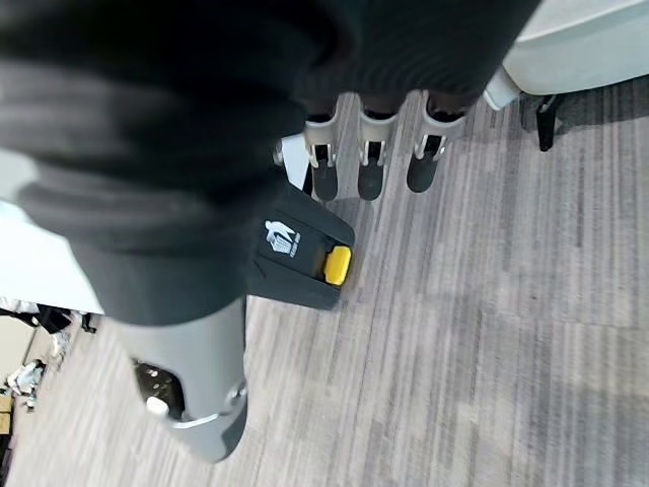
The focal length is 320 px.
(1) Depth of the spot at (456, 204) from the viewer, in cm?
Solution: 73.5
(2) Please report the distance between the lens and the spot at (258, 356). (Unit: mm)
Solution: 1038
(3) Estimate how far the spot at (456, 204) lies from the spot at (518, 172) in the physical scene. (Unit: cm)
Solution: 13.1
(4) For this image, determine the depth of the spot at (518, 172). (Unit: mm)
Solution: 665
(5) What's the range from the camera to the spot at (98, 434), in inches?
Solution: 67.9
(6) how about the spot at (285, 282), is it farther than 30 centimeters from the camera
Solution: Yes
